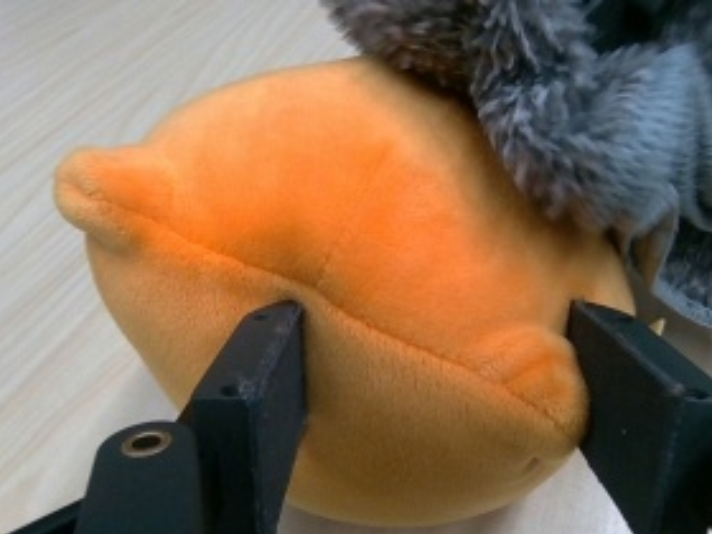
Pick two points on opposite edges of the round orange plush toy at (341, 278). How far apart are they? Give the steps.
Physical span ≈ 9.8 cm
Endpoints: (167, 117), (554, 474)
Span in the image = √((554 − 167)² + (474 − 117)²) = 527 px
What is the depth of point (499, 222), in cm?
9.3
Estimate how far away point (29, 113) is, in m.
0.32
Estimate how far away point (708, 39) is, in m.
0.12
